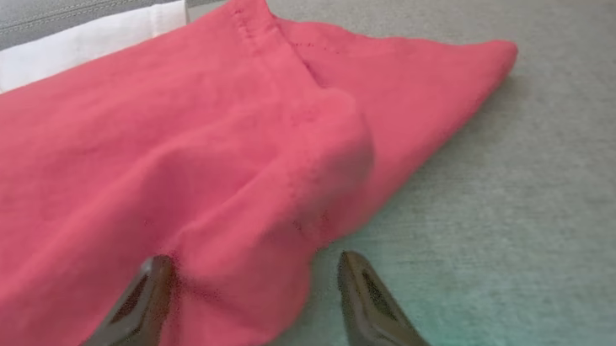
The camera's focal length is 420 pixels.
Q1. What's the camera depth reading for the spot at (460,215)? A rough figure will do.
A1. 124mm

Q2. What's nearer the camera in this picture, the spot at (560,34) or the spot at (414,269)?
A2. the spot at (414,269)

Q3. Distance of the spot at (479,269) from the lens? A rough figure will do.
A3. 111mm

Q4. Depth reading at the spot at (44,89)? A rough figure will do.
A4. 158mm

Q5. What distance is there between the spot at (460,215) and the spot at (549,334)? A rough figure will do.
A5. 38mm

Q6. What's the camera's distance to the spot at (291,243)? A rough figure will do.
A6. 97mm

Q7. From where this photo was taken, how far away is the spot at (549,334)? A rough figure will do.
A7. 98mm

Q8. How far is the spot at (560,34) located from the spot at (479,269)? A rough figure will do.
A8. 126mm

